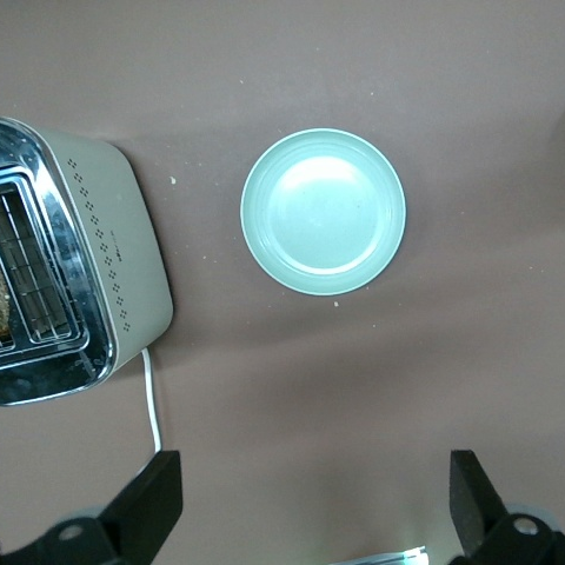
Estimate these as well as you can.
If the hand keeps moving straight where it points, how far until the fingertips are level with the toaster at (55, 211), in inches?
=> The fingertips would come level with the toaster at (55, 211) after a forward move of 9.1 inches.
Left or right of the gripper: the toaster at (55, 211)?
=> From the hand's current position, the toaster at (55, 211) is to the left.
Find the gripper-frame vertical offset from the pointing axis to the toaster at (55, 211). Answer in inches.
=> The TCP, moving up or down in gripper coordinates to center on the toaster at (55, 211), needs to go 4.2 inches up.
